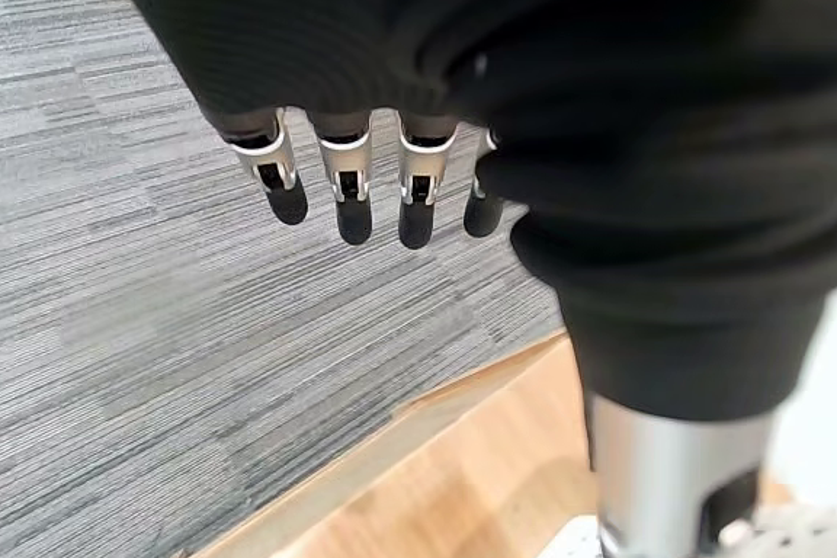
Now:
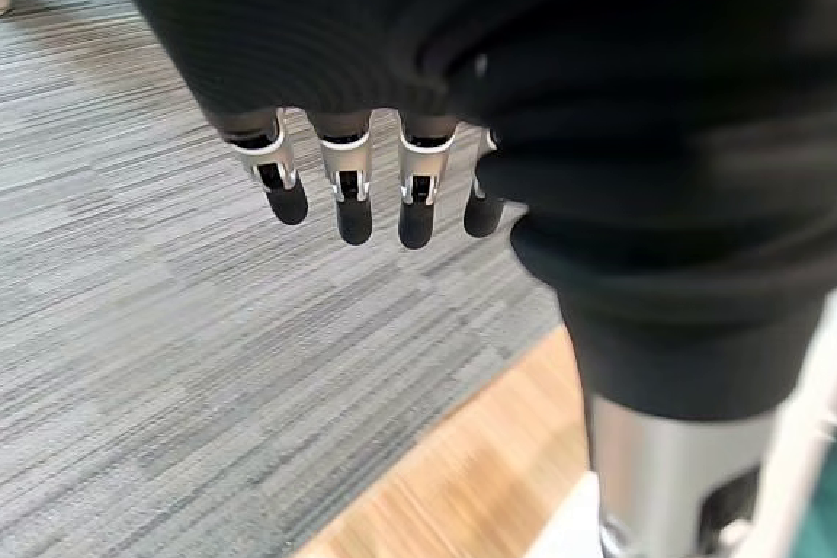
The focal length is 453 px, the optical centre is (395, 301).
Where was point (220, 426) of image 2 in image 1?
[189, 373]
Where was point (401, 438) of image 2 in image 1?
[378, 409]
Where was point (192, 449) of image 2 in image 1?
[157, 393]
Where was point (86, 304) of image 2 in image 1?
[56, 223]
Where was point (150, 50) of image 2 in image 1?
out of view
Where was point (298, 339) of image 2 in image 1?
[282, 291]
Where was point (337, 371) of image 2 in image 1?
[319, 330]
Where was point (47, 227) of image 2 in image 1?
[20, 131]
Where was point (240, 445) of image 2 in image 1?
[208, 395]
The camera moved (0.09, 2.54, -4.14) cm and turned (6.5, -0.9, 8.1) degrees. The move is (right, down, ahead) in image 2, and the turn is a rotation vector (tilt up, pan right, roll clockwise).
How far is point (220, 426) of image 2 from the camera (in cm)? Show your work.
In image 1: (189, 373)
Lens distortion: small
Without the rotation = (189, 373) rotated by (-6.5, 0.9, -8.1) degrees = (208, 455)
Parallax in y = 455 - 426 = 29 px
Pixels from centre = 455 - 301 = 154 px
Depth = (focal length * move down - pixels from centre * move ahead) / parallax = (453 * 2.54 - 154 * (-4.14)) / 29 = (1150.62 - (-637.56)) / 29 = 1788.18 / 29 = 61.7 cm
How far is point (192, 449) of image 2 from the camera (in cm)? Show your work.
In image 1: (157, 393)
Lens distortion: small
Without the rotation = (157, 393) rotated by (-6.5, 0.9, -8.1) degrees = (177, 480)
Parallax in y = 480 - 449 = 31 px
Pixels from centre = 480 - 301 = 179 px
Depth = (focal length * move down - pixels from centre * move ahead) / parallax = (453 * 2.54 - 179 * (-4.14)) / 31 = (1150.62 - (-741.06)) / 31 = 1891.68 / 31 = 61.0 cm
